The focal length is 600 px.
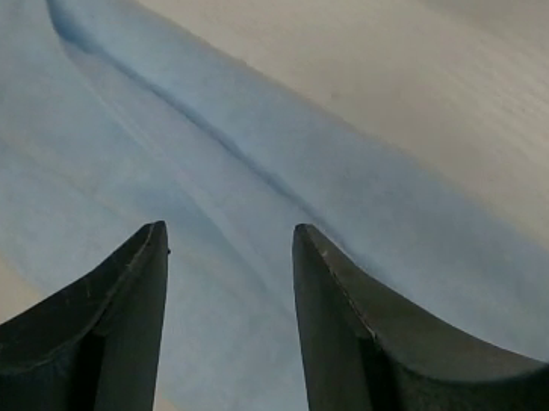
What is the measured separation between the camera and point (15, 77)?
0.950 ft

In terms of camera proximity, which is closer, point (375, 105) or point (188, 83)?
point (375, 105)

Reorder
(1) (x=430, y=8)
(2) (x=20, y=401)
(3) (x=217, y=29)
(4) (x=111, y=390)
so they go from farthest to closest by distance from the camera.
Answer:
(3) (x=217, y=29) > (1) (x=430, y=8) > (4) (x=111, y=390) > (2) (x=20, y=401)

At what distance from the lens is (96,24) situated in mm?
276

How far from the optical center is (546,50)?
0.746ft

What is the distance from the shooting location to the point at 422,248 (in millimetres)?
250

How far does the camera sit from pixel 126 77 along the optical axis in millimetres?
275

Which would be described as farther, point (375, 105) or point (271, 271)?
point (271, 271)

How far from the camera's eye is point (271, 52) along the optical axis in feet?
0.842

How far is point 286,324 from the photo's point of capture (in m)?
0.271

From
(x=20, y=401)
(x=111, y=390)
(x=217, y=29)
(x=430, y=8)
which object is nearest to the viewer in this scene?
(x=20, y=401)

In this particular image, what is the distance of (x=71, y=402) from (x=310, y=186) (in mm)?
199

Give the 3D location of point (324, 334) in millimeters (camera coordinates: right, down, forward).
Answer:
(8, 22, 105)

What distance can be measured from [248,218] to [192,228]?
28 mm

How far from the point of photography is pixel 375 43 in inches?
9.61

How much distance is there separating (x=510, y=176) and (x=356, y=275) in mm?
149

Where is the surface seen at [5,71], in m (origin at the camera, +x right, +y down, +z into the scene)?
(-0.137, -0.068, 0.291)

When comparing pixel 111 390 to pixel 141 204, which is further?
pixel 141 204

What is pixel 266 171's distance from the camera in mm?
263

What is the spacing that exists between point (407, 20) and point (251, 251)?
119 millimetres

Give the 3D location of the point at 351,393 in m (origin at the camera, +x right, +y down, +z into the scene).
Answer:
(0.010, 0.025, 0.082)

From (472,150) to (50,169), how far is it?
0.650 ft

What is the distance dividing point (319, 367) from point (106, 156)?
19.9 centimetres
